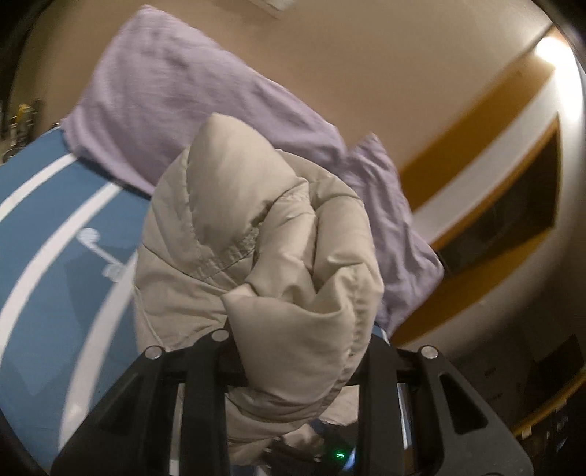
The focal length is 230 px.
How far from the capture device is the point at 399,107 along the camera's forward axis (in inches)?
17.90

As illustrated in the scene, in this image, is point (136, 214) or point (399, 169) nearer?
point (136, 214)

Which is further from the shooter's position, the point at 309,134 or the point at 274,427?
the point at 309,134

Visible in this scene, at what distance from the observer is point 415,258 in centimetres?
64.0

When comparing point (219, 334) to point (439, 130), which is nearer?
point (219, 334)

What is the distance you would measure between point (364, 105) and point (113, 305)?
0.629 m

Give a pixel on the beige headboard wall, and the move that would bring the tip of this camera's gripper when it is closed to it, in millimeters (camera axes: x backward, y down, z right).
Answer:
[366, 55], offset (-240, -462, 173)

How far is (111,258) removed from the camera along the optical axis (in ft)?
0.848

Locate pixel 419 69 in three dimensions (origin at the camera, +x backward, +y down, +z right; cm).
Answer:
(-38.2, -43.5, 32.7)

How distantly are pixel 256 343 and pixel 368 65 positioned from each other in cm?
57.7

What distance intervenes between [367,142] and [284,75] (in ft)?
0.837

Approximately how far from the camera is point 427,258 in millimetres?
671

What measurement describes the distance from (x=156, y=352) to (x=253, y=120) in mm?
400

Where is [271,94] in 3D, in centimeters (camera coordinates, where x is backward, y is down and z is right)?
(-36.6, -27.6, -3.8)

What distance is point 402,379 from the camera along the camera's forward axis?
0.064 metres

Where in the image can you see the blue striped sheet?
[44,278]

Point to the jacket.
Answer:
(256, 234)

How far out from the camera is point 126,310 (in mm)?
237

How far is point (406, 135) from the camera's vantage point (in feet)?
1.664

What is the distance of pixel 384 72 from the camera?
0.397m
